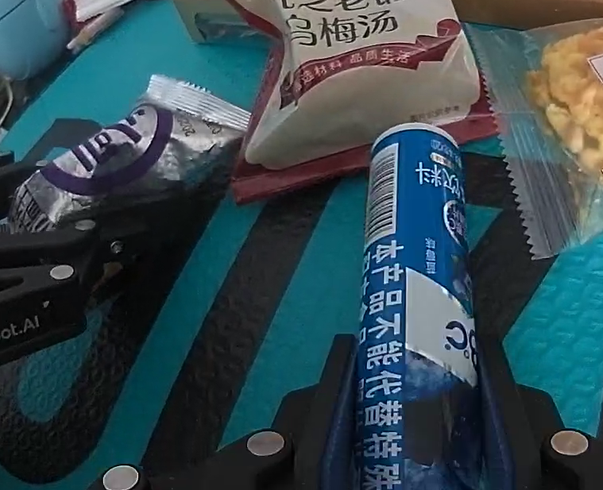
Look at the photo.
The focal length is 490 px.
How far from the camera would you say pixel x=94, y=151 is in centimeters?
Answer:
15.7
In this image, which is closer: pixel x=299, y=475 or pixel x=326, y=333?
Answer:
pixel x=299, y=475
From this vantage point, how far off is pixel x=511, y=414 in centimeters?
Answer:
7.8
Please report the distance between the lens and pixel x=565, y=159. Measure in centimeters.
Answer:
13.2
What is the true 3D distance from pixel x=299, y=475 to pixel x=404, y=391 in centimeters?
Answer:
2.9
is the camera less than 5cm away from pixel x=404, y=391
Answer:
No
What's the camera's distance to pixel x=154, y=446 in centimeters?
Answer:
14.0
